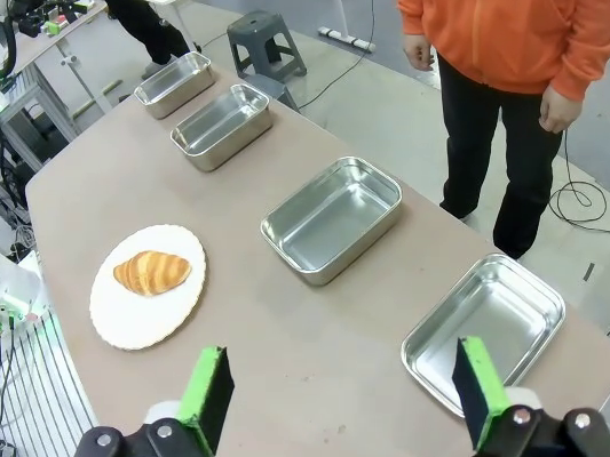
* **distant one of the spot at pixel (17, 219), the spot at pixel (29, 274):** the spot at pixel (17, 219)
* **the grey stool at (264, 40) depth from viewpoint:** 2.10 m
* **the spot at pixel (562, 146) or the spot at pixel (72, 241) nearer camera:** the spot at pixel (72, 241)
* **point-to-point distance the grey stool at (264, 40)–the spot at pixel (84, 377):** 1.99 m
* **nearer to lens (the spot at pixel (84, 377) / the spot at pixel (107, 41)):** the spot at pixel (84, 377)
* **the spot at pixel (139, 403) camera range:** 0.52 m
